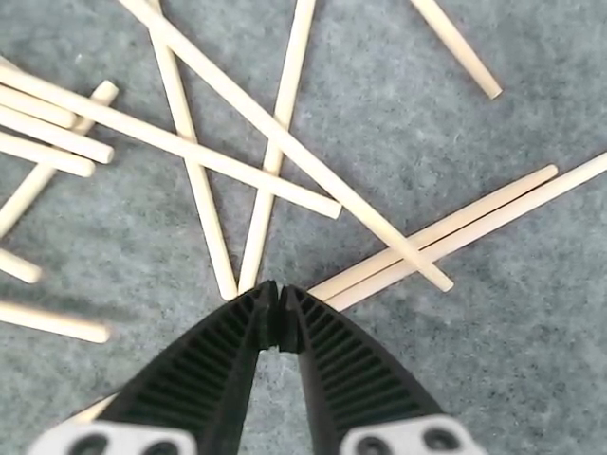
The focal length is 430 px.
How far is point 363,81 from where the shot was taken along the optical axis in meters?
0.150

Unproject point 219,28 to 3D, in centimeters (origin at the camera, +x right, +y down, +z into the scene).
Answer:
(-2.7, -6.5, 14.6)

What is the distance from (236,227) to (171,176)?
0.028 metres

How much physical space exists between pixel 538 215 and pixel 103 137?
154 mm

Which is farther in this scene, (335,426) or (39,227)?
(39,227)

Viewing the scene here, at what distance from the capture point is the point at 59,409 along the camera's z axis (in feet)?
0.474

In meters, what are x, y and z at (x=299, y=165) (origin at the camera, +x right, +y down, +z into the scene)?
(0.000, -0.020, 0.148)

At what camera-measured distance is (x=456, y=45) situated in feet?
0.490

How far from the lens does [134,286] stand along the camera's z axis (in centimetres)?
14.5

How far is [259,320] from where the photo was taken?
11.1 centimetres

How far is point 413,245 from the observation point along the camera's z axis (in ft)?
0.489

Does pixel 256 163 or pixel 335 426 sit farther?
pixel 256 163

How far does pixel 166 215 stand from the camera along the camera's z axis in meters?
0.145

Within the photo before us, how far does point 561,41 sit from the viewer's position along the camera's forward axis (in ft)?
0.510

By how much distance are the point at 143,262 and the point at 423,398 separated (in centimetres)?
10.1

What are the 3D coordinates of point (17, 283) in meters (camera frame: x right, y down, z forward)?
(-0.093, 0.020, 0.142)

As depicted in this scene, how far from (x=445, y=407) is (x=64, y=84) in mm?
171

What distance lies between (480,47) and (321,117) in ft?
0.204

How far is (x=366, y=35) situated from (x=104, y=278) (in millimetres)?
122

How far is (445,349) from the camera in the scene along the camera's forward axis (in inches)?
6.08

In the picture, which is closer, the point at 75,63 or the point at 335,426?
the point at 335,426
